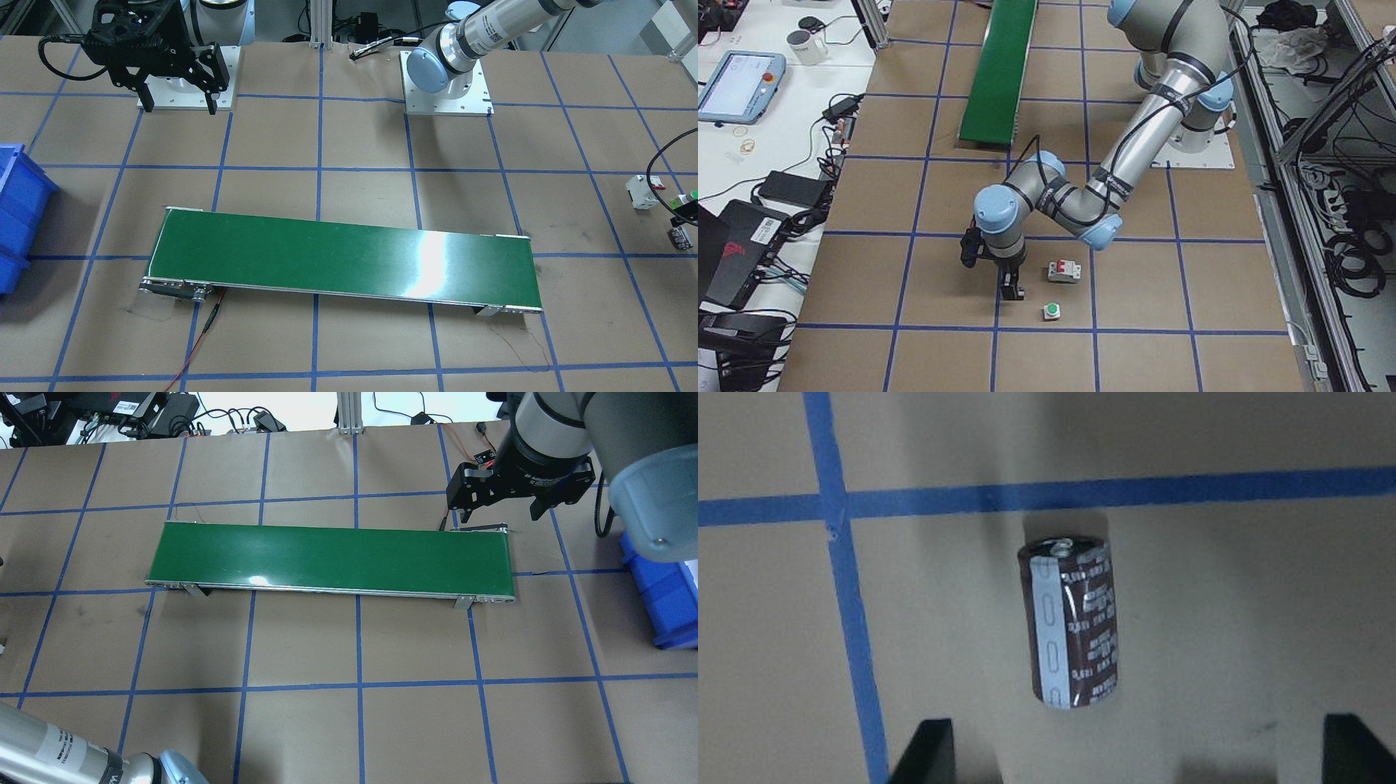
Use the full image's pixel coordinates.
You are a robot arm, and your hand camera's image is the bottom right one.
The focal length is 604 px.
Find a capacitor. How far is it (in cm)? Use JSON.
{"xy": [1068, 622], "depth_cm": 18.8}
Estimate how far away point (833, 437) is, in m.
0.212
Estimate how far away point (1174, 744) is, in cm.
22.8
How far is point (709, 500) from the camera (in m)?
0.222
